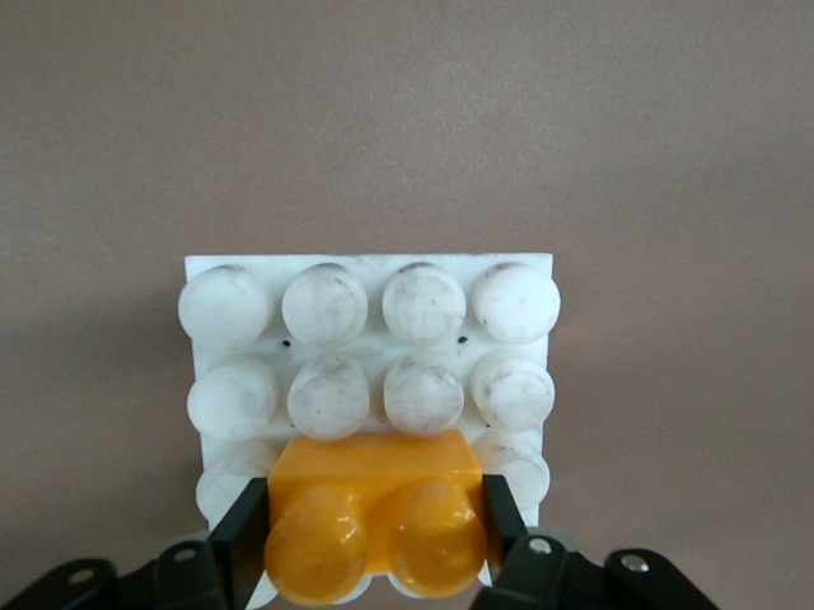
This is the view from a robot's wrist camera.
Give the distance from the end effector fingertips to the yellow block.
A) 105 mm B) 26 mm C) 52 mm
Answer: B
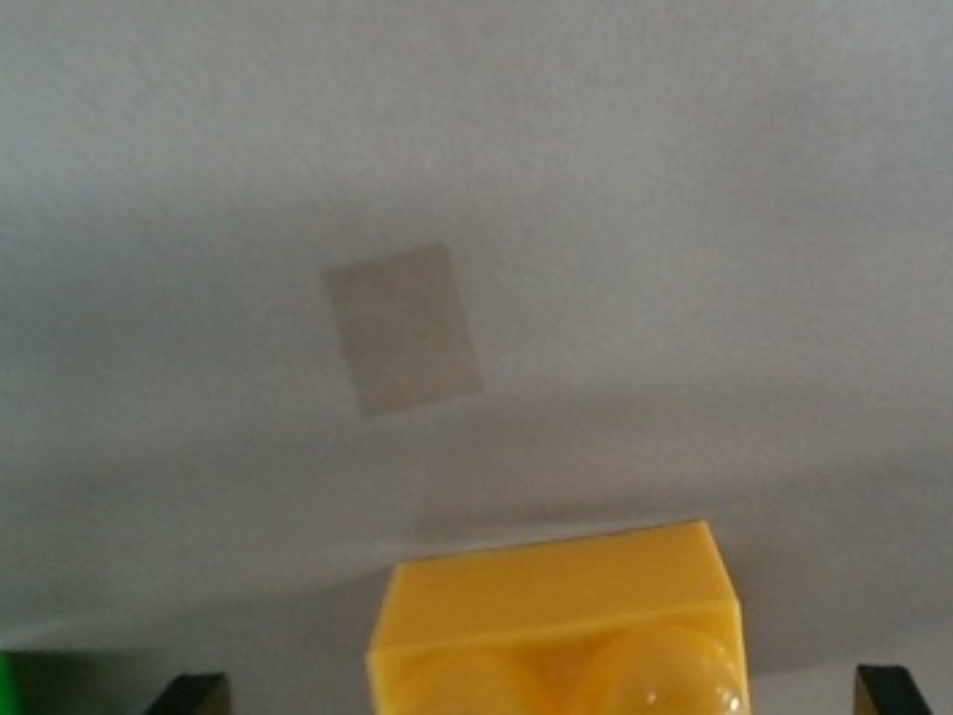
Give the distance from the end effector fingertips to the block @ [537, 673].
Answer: 6 mm
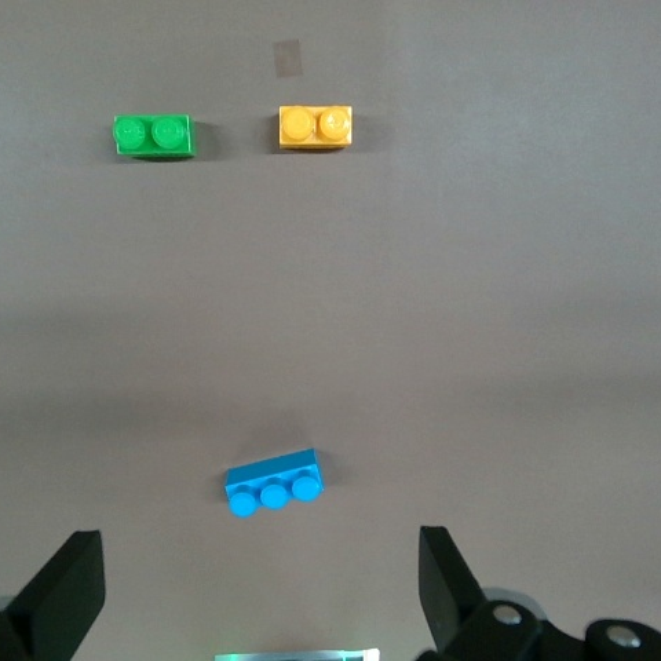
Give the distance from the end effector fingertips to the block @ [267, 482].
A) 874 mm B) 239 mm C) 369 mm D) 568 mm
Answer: C
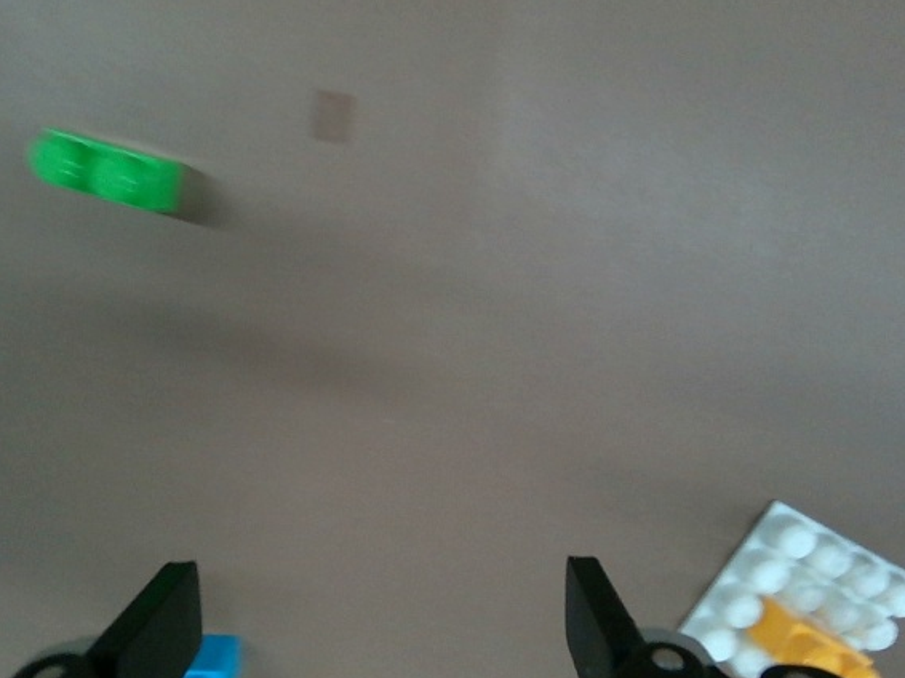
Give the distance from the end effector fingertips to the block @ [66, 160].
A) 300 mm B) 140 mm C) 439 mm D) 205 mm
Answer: A
